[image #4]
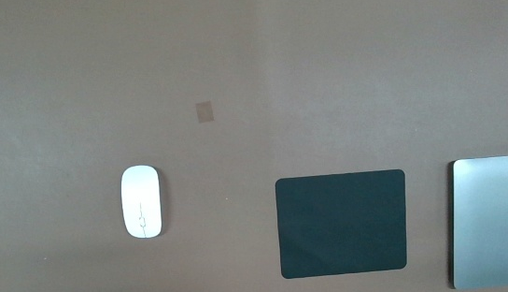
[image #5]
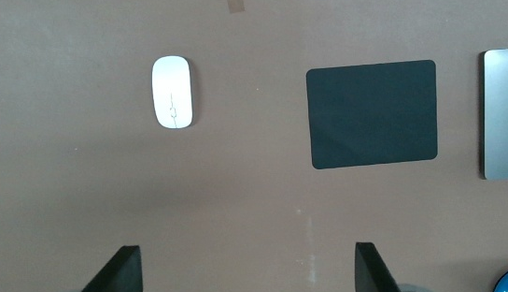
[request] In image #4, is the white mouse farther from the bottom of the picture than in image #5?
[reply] no
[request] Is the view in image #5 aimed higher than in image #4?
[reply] no
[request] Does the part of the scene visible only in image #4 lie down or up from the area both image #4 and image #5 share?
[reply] up
